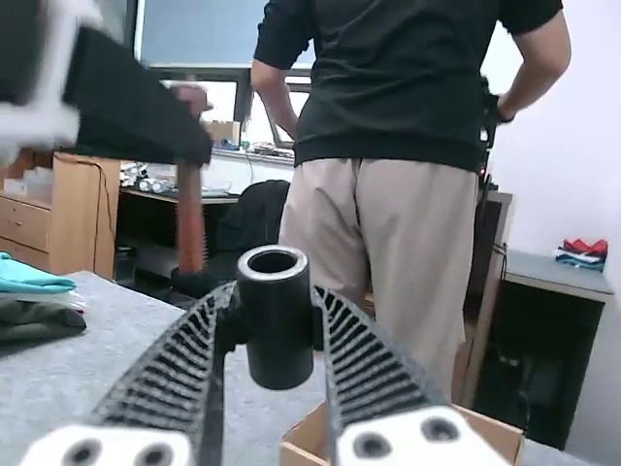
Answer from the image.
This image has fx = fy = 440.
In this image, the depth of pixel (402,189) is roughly 703 millimeters.
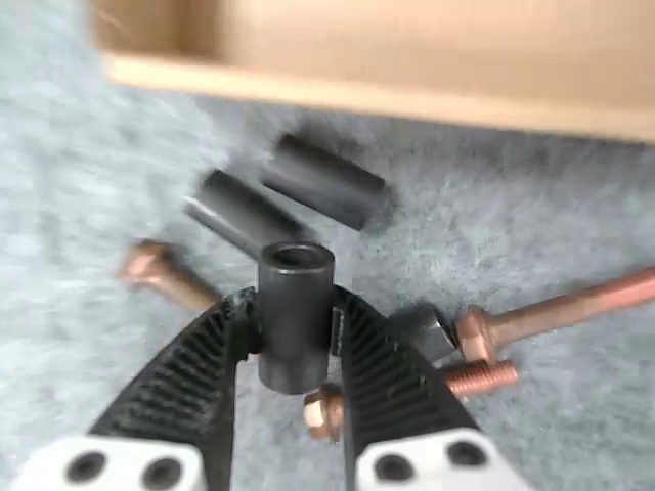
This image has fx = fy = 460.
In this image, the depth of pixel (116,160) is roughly 162 millimeters.
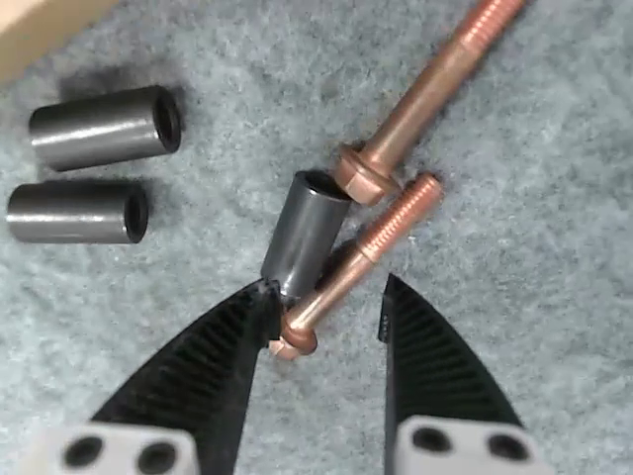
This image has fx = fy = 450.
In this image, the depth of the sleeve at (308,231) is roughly 125 millimeters.
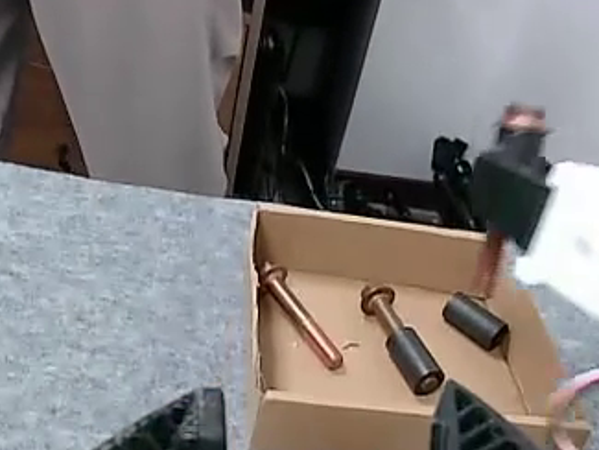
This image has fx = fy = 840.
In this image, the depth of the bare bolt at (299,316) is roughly 436 millimeters.
